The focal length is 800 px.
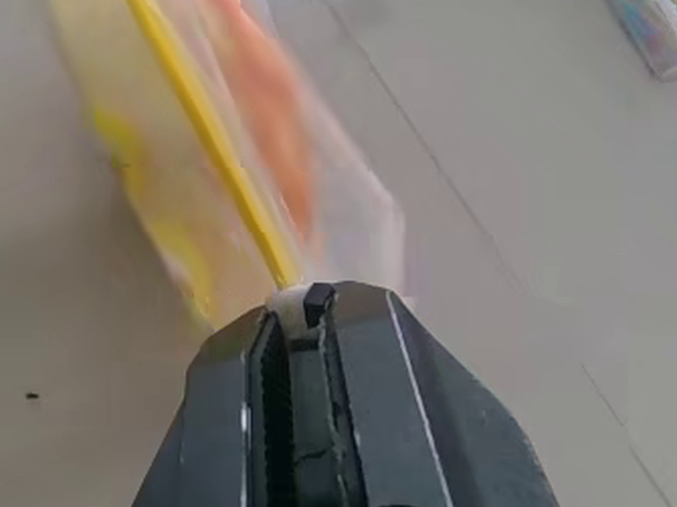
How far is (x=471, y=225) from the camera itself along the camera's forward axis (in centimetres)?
32.2

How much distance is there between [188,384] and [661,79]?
43.8 cm

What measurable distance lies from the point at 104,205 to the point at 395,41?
17.4 cm

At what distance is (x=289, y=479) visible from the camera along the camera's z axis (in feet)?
0.226

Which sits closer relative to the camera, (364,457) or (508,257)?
(364,457)

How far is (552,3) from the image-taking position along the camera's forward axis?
1.399 feet

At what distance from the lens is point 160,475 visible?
0.220 ft

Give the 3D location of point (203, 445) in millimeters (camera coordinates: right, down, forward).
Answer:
(-12, 17, 68)

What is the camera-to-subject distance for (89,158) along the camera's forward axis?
21.1cm

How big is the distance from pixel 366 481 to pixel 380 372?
11 millimetres

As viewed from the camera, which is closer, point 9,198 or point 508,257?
point 9,198

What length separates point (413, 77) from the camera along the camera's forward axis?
13.32 inches

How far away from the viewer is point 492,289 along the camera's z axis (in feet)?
1.027

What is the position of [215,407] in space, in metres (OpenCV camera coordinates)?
(-0.011, 0.014, 0.071)

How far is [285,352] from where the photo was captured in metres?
0.082

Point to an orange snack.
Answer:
[263,89]

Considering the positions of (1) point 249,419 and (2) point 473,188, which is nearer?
(1) point 249,419
